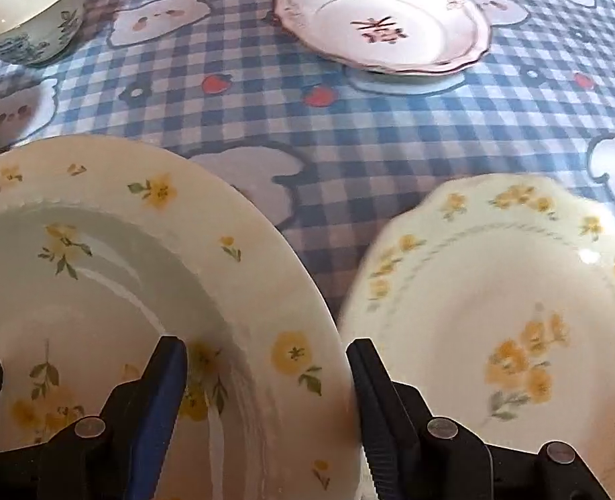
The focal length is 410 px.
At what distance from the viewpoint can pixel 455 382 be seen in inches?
7.56

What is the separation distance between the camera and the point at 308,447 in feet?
0.312

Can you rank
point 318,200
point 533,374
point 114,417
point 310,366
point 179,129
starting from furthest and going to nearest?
point 179,129 → point 318,200 → point 533,374 → point 310,366 → point 114,417

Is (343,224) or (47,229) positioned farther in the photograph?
(343,224)

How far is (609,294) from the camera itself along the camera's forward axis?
0.657 ft

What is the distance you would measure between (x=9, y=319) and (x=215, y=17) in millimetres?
314

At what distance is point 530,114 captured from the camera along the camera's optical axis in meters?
0.282

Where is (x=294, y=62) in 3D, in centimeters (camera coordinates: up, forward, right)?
(14.5, 29.7, -0.7)

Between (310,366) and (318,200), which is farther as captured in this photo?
(318,200)

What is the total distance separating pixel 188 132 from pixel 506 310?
0.229 metres

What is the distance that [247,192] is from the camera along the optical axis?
245 millimetres

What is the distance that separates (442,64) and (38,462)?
30.0 cm

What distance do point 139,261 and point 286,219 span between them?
127mm

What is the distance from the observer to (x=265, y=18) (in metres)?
0.325

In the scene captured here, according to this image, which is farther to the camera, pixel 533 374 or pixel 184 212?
pixel 533 374

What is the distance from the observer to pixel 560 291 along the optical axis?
20.8 cm

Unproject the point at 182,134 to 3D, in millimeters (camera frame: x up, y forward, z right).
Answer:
(79, 265, -85)

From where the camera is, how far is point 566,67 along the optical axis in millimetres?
313

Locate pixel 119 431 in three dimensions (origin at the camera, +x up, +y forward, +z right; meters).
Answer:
(-0.037, 0.070, -0.037)

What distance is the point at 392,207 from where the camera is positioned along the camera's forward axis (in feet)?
0.785

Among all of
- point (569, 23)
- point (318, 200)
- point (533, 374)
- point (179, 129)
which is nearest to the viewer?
point (533, 374)

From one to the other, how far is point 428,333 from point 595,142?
0.758 feet

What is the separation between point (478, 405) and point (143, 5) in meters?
0.441
